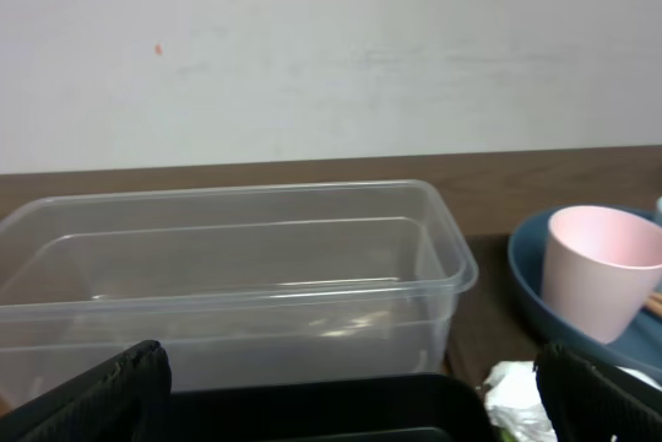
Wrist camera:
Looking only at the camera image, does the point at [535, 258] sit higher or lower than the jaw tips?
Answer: higher
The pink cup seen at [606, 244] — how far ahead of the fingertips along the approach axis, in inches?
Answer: 7.4in
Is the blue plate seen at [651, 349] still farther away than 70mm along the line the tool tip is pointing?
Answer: yes
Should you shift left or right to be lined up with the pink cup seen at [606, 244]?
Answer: right
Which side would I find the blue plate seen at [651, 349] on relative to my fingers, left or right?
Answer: right
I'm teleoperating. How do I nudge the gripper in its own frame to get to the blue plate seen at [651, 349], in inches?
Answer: right by 8.7in, then down by 5.5in, then forward by 5.9in
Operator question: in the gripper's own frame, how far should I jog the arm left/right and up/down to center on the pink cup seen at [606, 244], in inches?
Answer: right by 7.6in, then down by 2.9in
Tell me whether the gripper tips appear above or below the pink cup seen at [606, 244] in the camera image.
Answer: below
